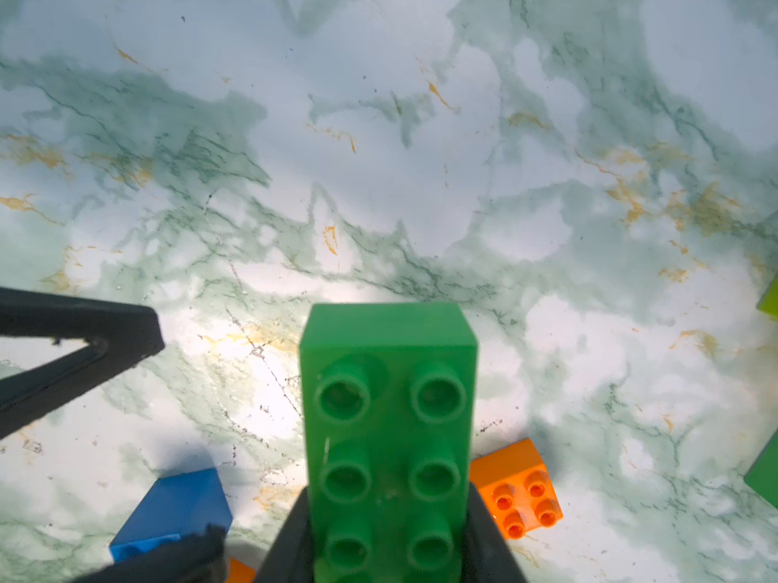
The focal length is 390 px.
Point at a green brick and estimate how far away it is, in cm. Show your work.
Position in the image: (386, 357)
Edges: (308, 467), (468, 465)
Size in pixels = √((468 - 308)² + (467 - 465)²) = 160 px
True size ≈ 3.0 cm
Depth = focal length · true size / size in pixels = 390 · 3.0 / 160 = 7.3 cm
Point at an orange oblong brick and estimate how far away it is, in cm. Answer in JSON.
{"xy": [509, 478], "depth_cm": 18.1}
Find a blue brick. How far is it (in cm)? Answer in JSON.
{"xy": [182, 504], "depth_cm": 18.0}
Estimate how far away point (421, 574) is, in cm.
7.9
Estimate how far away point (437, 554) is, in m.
0.08
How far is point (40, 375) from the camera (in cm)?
11.0
